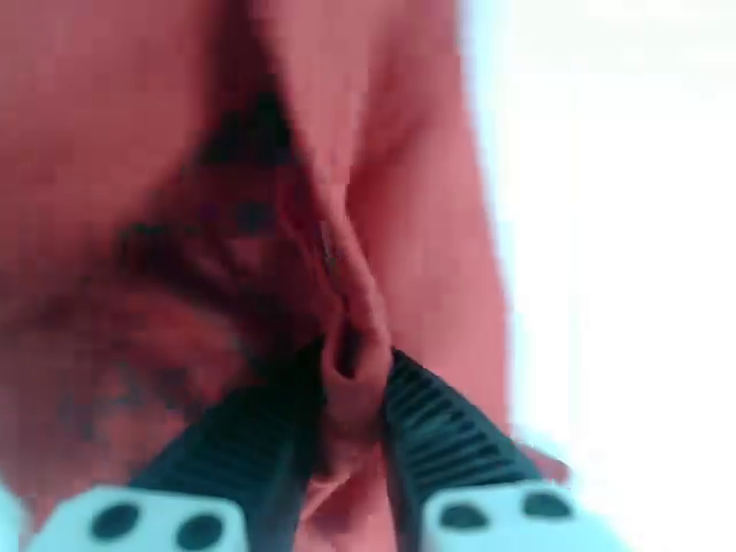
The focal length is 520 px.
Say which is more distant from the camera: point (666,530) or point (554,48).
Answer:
point (666,530)
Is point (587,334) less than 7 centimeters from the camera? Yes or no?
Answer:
no
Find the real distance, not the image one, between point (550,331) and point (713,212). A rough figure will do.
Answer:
6 centimeters
